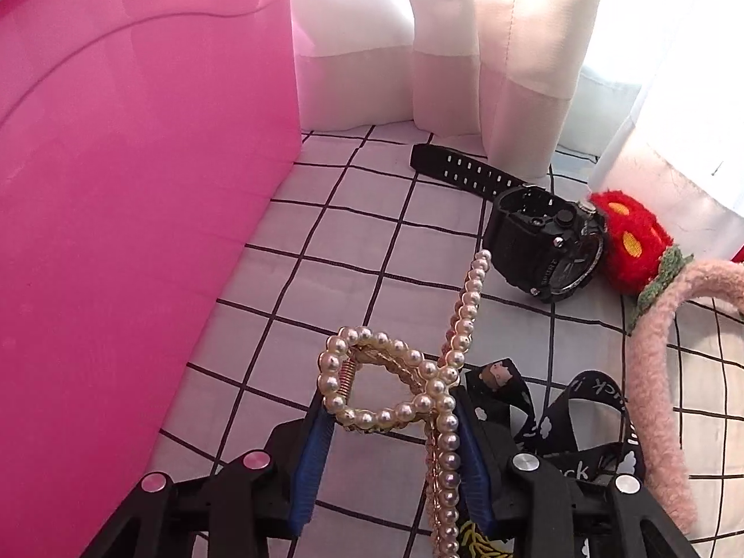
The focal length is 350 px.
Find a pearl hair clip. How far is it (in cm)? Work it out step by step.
Pixel: (354, 348)
Opposite edges: (321, 393), (454, 407)
Size in the image = sqrt((454 - 321)^2 + (407 - 393)^2) = 134 px
Actual size: about 4.0 cm
Depth = focal length * actual size / size in the image = 350 * 4.0 / 134 = 10.4 cm
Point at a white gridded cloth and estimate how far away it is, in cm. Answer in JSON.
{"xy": [357, 239], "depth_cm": 19.7}
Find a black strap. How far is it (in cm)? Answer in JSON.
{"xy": [443, 164], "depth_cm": 21.5}
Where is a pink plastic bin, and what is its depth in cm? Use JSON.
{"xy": [150, 107], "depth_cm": 8.4}
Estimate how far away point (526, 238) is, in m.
0.148
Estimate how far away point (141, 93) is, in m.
0.076
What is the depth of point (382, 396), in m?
0.155
